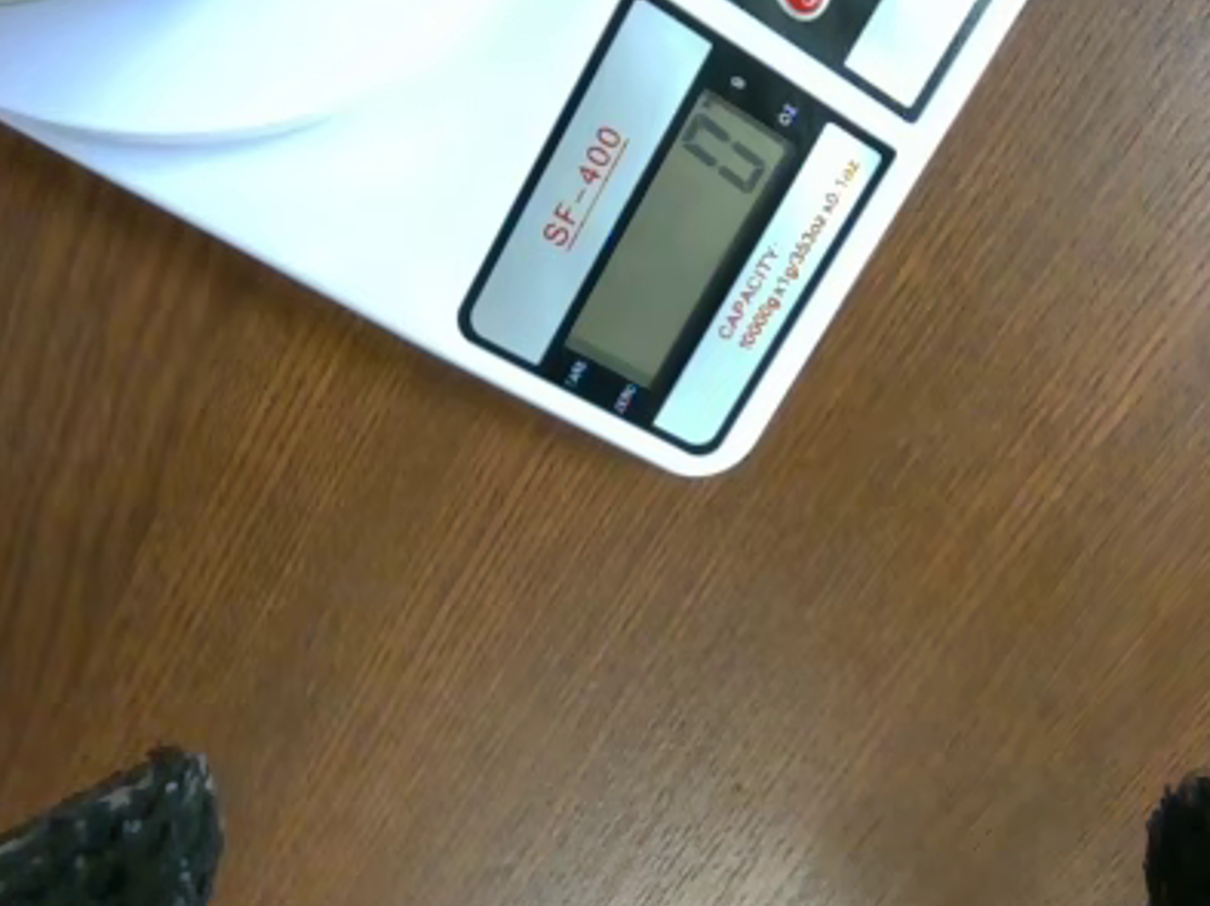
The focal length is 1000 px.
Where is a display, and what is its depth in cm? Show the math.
Position in the image: (717, 173)
Edge pixels: (600, 363), (748, 119)
Span in pixels = √((748 - 600)² + (363 - 119)²) = 285 px
Actual span ≈ 5.1 cm
Depth = focal length · actual span / span in pixels = 1000 · 5.1 / 285 = 17.9 cm
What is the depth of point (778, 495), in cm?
21.7
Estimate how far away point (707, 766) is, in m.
0.23
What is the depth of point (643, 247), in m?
0.18
